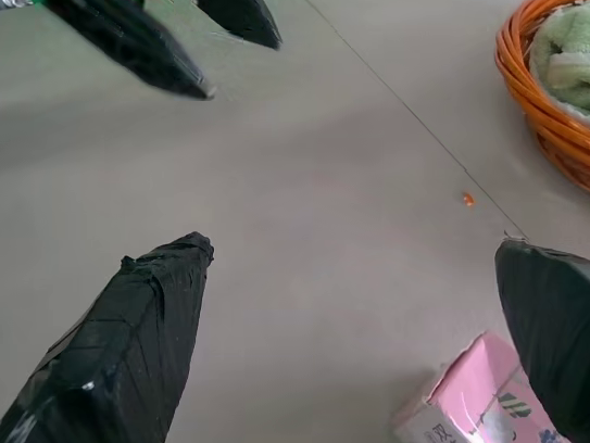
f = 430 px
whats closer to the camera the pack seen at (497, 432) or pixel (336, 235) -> pack seen at (497, 432)
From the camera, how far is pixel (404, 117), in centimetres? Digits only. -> 34.7
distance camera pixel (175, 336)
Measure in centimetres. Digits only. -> 7.8
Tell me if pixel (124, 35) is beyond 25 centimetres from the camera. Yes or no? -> no
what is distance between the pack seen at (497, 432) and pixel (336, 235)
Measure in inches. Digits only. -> 5.7
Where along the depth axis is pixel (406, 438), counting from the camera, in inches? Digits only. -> 7.8
